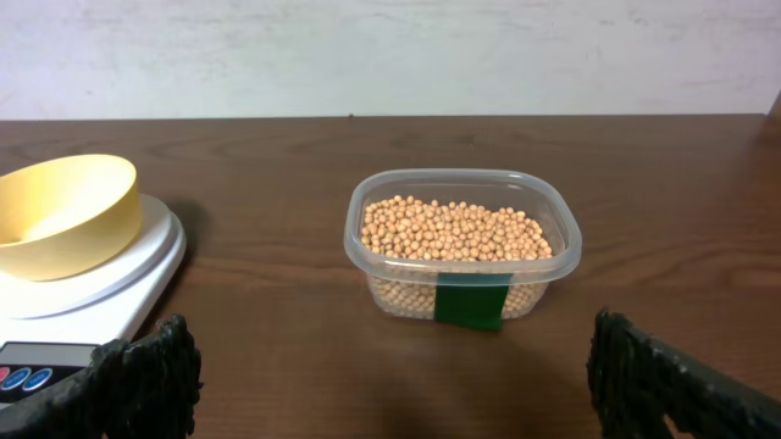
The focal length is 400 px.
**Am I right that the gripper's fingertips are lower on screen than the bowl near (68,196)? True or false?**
true

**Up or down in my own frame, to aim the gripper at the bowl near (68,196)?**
down

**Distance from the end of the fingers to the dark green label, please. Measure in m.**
0.191 m

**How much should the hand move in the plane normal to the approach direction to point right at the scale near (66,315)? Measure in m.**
0.232 m left; 0.111 m down

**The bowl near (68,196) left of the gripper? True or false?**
true

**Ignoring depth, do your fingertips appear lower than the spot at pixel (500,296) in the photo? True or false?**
true

